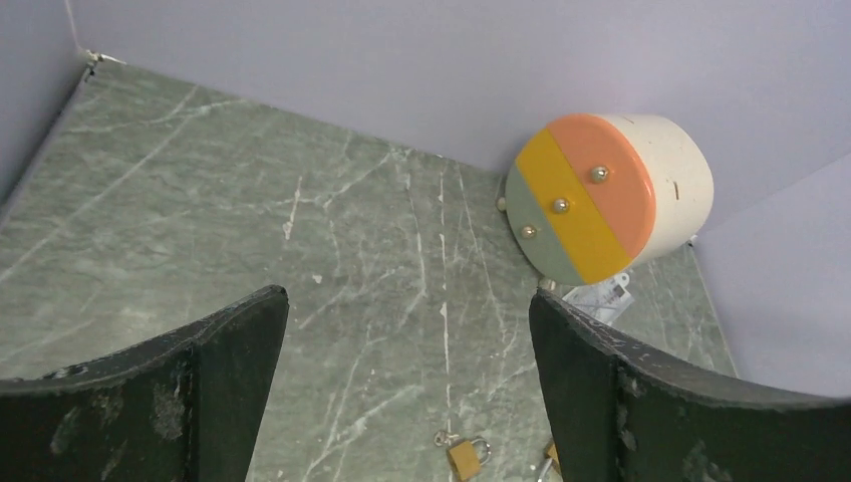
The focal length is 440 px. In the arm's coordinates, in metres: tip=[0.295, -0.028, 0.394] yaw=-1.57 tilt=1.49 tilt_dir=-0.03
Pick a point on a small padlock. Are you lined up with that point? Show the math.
Small padlock: at (465, 462)
Spot straight below the gripper: (265, 452)
Offset right in the picture ≈ 0.223 m
Offset up in the picture ≈ 0.003 m
Picture right, in the arm's axes = (cos(yaw), sin(yaw)) = (cos(-1.57), sin(-1.57)) = (0.001, -1.000)
Picture up, in the arm's axes = (-sin(yaw), cos(yaw)) = (1.000, 0.001)
Move = offset right × picture right + offset up × picture up = 0.223 × (0.001, -1.000) + 0.003 × (1.000, 0.001) = (0.003, -0.223) m
Target = tip + move = (0.295, -0.028) + (0.003, -0.223) = (0.298, -0.251) m
Distance to move = √(0.003² + (-0.223)²) = 0.223 m
Lined up (within 0.02 m)? 0.223 ≥ 0.02, so no
